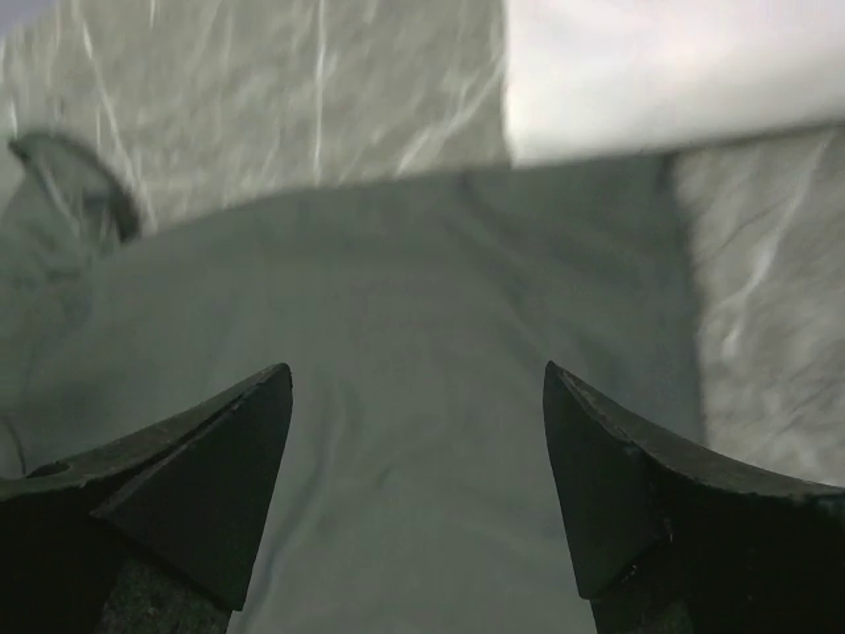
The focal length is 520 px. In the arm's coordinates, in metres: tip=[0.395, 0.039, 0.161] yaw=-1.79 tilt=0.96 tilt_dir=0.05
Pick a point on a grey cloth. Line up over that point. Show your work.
Grey cloth: pixel (417, 300)
Where the gripper would land: (522, 356)
Offset right in the image: about -0.062 m
Offset up in the image: about 0.032 m
Image right, in the arm's axes = (cos(yaw), sin(yaw)) = (cos(-1.79), sin(-1.79)) = (-0.217, -0.976)
Image up, in the arm's axes = (-sin(yaw), cos(yaw)) = (0.976, -0.217)
Move = offset right * image right + offset up * image up = -0.062 * (-0.217, -0.976) + 0.032 * (0.976, -0.217) = (0.045, 0.054) m
Target = tip + move = (0.395, 0.039) + (0.045, 0.054) = (0.440, 0.093) m
Distance to move = sqrt(0.045^2 + 0.054^2) = 0.070 m
Lined up to begin with (within 0.02 m)? 0.070 >= 0.02, so no
